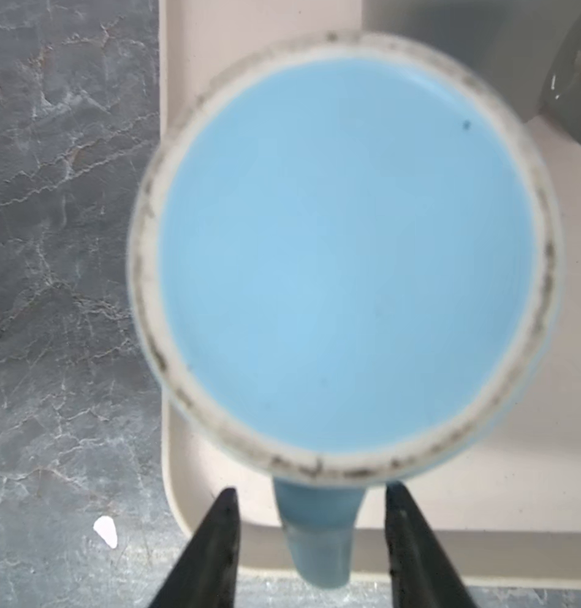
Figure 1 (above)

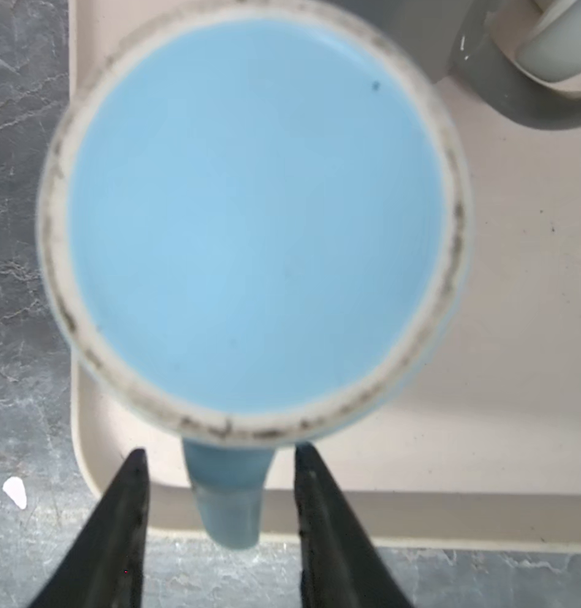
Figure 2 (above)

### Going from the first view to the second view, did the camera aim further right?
Yes.

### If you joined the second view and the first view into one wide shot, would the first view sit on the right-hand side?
No.

